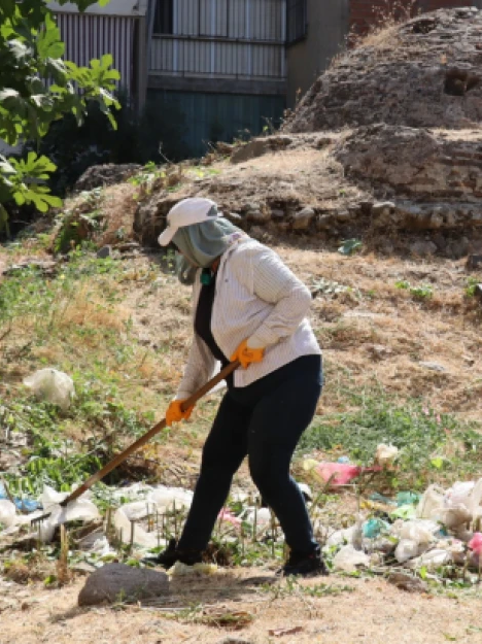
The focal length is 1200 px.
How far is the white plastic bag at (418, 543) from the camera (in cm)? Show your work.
Opposite edges: (391, 530), (439, 530)
Physical span ≈ 18.8 cm
Span in pixels = 439 - 391 = 48 px
Distance from the camera = focal length · physical span / span in pixels = 1200 · 18.8 / 48 = 470.0 cm
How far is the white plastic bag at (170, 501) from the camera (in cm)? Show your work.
Opposite edges: (148, 497), (191, 502)
Physical span ≈ 19.2 cm
Span in pixels = √((191 - 148)² + (502 - 497)²) = 43 px
Distance from the camera = focal length · physical span / span in pixels = 1200 · 19.2 / 43 = 535.8 cm
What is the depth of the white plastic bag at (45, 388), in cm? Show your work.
Opposite edges: (25, 377), (75, 397)
Physical span ≈ 30.4 cm
Span in pixels = √((75 - 25)² + (397 - 377)²) = 54 px
Distance from the camera = focal length · physical span / span in pixels = 1200 · 30.4 / 54 = 675.6 cm
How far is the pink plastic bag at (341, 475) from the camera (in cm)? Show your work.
Opposite edges: (314, 469), (359, 474)
Physical span ≈ 23.8 cm
Span in pixels = √((359 - 314)² + (474 - 469)²) = 45 px
Distance from the camera = focal length · physical span / span in pixels = 1200 · 23.8 / 45 = 634.7 cm
